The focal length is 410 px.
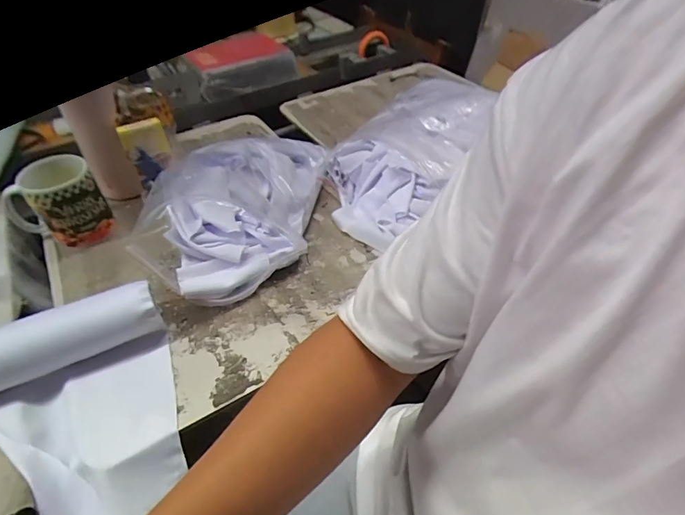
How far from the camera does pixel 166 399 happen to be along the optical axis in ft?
1.345

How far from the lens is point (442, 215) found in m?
0.279

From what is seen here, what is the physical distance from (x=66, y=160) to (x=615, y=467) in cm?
64.2

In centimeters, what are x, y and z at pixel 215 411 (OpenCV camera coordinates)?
(-12.5, 15.2, 40.1)

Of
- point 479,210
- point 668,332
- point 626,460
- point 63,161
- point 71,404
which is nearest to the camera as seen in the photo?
point 668,332

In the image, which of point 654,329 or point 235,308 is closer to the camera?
point 654,329

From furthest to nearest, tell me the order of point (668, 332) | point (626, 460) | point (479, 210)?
point (479, 210) > point (626, 460) > point (668, 332)

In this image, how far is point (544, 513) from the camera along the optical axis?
0.248m

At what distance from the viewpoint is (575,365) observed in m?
0.201

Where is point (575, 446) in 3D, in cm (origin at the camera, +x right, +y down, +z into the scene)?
(12.4, 10.1, 22.1)

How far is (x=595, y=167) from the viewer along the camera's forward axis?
0.188m

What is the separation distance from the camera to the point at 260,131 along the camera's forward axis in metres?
0.819

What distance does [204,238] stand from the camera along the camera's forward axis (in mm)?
500

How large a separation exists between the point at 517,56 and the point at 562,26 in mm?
110

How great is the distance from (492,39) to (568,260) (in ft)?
3.828

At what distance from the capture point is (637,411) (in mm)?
188

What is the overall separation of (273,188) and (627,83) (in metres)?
0.411

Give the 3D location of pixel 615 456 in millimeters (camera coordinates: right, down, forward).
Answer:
(134, 98, 204)

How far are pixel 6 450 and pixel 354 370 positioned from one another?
13.54 inches

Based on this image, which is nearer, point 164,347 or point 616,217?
point 616,217

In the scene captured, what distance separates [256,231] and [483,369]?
345 mm

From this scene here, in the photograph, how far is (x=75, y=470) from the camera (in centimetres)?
37.2

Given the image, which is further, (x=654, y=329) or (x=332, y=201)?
(x=332, y=201)
